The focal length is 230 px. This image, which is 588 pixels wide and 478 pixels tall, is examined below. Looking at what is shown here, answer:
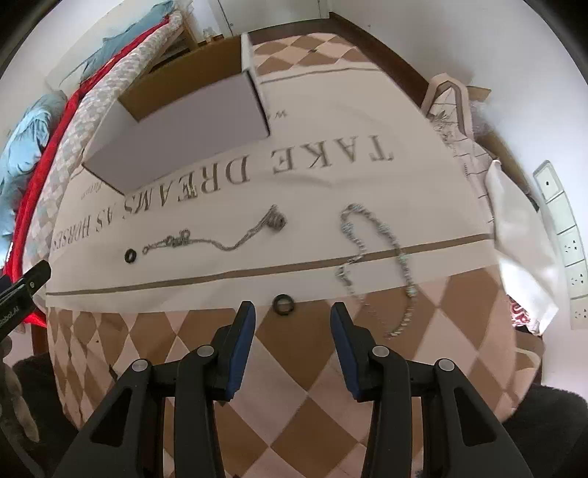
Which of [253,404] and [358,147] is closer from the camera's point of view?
[253,404]

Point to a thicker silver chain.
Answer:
[403, 260]

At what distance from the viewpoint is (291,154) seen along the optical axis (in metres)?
0.173

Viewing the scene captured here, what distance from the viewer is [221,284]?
15.0cm

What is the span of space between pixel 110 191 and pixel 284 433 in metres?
0.312

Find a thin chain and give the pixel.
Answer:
[221,245]

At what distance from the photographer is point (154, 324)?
150mm

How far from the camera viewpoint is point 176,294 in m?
0.154

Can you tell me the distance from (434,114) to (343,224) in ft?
1.608

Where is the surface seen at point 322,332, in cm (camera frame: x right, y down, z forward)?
(1.8, 5.0, 13.1)

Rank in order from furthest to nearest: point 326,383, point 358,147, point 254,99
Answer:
point 358,147
point 254,99
point 326,383

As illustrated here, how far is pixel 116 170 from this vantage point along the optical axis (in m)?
0.161

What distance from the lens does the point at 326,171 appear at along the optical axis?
16.2 centimetres

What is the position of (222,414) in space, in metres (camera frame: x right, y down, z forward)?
(-0.049, 0.115, 0.123)

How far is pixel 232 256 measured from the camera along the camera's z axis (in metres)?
0.155

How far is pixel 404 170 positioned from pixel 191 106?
16.9 centimetres

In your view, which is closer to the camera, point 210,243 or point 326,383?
point 326,383

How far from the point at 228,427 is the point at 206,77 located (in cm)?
34.4

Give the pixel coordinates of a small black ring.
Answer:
(131, 256)

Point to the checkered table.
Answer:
(309,405)

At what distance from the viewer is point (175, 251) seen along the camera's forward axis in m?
0.165
